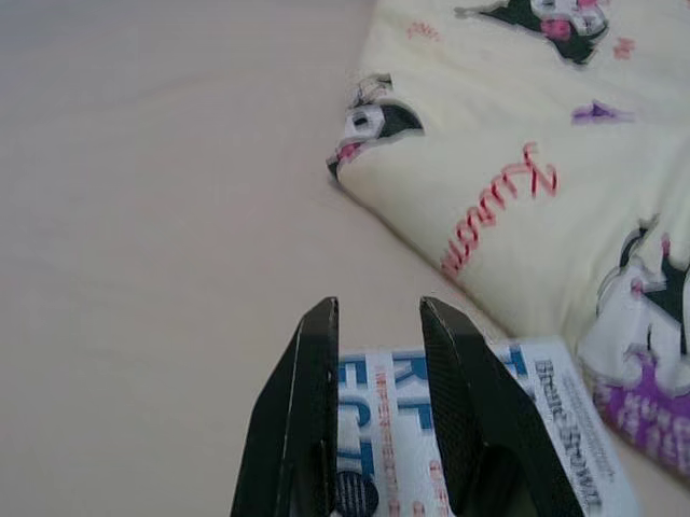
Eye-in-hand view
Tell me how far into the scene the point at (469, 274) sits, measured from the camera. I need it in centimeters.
38.5

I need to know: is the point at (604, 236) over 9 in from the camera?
yes

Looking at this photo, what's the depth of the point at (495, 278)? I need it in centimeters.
36.9

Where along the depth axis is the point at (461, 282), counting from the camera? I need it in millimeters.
397

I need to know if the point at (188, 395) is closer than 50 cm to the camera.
yes

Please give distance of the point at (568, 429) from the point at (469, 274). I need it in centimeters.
13.9

